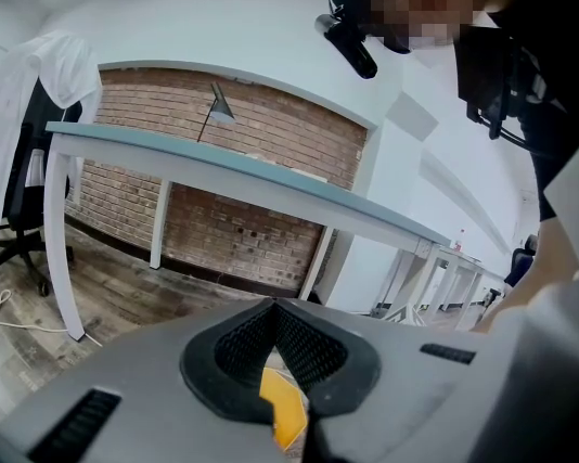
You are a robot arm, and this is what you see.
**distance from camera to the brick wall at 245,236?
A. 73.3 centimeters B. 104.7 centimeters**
B

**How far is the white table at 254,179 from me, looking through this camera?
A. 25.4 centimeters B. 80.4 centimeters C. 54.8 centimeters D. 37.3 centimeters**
A

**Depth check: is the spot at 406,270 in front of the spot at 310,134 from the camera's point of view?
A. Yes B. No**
B

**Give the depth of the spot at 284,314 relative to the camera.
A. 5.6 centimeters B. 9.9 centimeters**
B

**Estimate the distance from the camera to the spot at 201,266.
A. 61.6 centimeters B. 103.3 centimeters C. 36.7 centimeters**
B

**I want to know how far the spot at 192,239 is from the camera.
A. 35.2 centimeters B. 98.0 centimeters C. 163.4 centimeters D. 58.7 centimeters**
B

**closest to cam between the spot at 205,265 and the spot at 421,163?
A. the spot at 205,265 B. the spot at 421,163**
A

